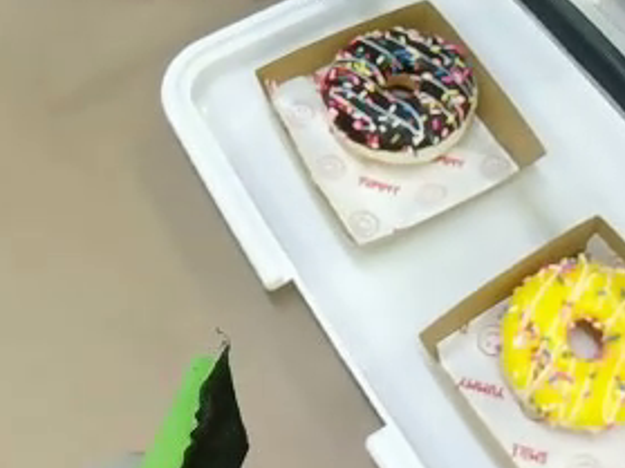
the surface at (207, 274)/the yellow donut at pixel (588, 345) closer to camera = yellow donut at pixel (588, 345)
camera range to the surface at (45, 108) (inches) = 21.5
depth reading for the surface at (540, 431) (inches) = 16.4
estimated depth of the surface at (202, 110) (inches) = 20.5
